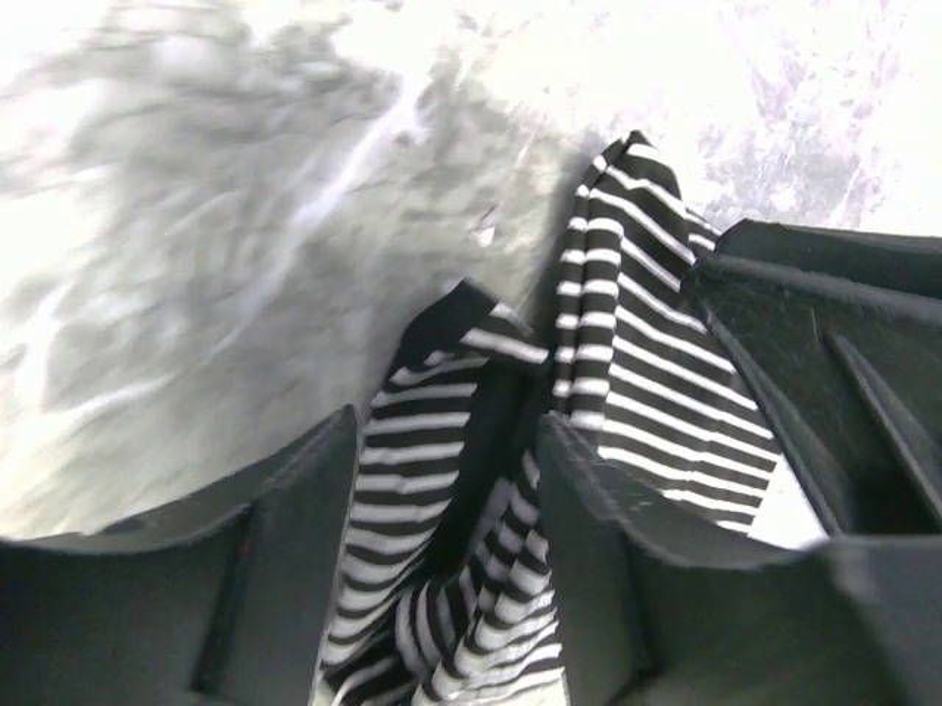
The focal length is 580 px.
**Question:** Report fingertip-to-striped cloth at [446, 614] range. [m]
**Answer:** about 0.071 m

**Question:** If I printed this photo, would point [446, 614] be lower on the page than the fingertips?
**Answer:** yes

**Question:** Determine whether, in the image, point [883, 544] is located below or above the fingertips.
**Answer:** below

